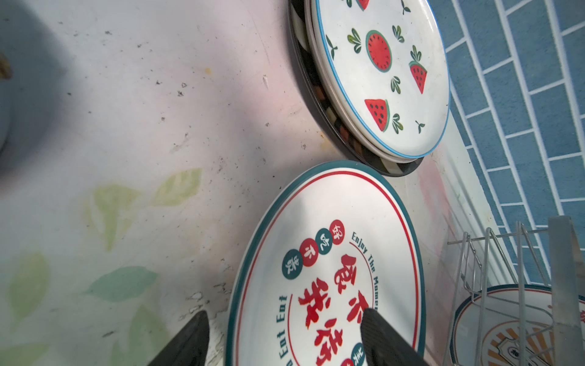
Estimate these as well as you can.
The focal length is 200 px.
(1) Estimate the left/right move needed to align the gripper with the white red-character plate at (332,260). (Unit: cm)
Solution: 3.9cm to the right
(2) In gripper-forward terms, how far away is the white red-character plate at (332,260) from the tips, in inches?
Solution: 2.4in
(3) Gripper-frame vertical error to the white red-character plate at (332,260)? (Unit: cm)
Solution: 2.3cm down
